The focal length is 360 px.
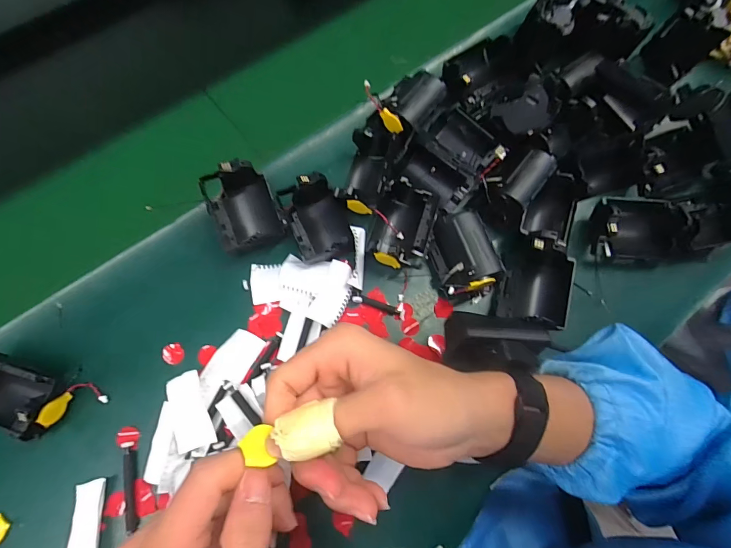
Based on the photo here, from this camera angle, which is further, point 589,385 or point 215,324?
point 215,324

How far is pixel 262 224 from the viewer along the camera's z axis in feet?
1.070

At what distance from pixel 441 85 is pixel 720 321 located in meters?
0.583

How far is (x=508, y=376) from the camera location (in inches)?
8.98

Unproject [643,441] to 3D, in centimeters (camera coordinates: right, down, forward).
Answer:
(17.8, 10.7, 23.3)

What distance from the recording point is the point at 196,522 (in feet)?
0.512

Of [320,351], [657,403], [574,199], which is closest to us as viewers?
[320,351]

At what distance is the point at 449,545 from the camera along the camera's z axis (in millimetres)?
276

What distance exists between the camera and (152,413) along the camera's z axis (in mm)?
291

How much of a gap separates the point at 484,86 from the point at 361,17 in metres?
0.169

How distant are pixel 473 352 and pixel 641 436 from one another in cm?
11.5

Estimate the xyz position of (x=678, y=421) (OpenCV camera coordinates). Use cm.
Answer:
(20.8, 9.9, 24.2)

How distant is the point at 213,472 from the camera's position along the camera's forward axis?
167mm

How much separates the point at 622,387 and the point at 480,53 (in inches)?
14.08

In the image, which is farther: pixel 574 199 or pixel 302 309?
pixel 574 199

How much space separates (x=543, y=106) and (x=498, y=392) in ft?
0.797

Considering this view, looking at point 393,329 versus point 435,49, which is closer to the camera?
point 393,329

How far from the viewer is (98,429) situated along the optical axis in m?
0.285

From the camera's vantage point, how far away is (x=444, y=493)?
27.9 centimetres

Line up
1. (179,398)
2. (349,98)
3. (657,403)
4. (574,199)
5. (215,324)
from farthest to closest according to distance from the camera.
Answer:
(349,98), (574,199), (215,324), (179,398), (657,403)

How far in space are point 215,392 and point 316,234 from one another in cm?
15.5

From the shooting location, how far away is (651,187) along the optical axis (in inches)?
14.34

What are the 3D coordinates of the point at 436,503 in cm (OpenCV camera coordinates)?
(5.4, 17.6, 27.9)
